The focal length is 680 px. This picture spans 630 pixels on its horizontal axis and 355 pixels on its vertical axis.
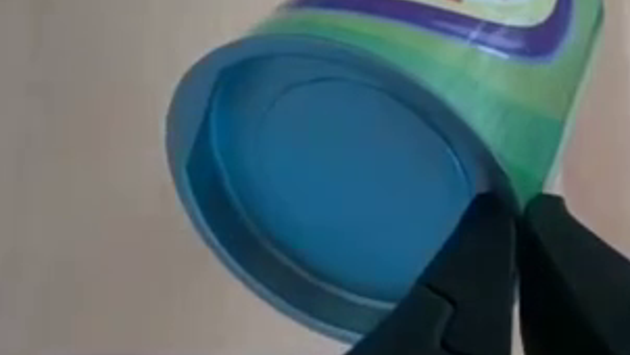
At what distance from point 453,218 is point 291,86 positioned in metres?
0.04

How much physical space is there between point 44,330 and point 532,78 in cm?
20.7

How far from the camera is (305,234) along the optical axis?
14.0 cm

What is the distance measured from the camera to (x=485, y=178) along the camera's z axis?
103 millimetres

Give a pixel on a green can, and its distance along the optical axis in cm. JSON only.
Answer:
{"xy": [399, 90], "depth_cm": 10.1}

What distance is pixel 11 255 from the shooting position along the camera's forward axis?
259mm

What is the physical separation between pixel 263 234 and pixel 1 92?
16.5cm

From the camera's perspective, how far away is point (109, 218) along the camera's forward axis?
0.27 meters

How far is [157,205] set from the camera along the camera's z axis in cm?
27.3

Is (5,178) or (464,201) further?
(5,178)

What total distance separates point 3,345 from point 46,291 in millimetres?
21

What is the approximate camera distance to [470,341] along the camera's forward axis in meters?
0.06

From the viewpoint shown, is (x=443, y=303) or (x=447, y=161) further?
(x=447, y=161)

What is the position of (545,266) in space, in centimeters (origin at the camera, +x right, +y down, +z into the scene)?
(2.8, 1.1, 8.1)

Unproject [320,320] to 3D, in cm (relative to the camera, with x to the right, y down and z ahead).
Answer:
(0.2, 2.8, 14.0)

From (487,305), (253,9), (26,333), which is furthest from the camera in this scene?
(253,9)

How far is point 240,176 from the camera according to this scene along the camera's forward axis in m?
0.14

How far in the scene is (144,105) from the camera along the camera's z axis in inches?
10.93
